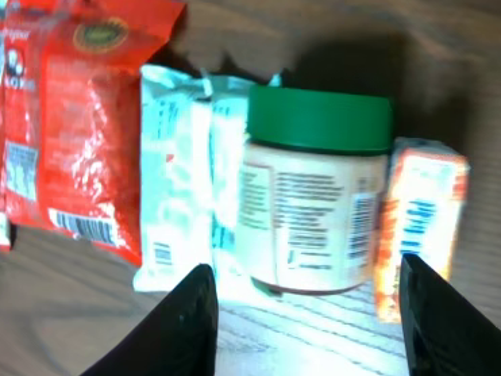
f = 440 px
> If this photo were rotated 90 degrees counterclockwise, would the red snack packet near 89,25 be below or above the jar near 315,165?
Below.
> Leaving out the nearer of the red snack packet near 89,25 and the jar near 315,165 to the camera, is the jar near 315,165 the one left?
No.
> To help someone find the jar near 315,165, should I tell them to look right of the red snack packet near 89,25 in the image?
Yes.
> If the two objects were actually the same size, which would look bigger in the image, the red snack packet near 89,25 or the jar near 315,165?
The jar.
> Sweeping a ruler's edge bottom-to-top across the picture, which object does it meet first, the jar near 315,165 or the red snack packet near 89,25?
The jar.
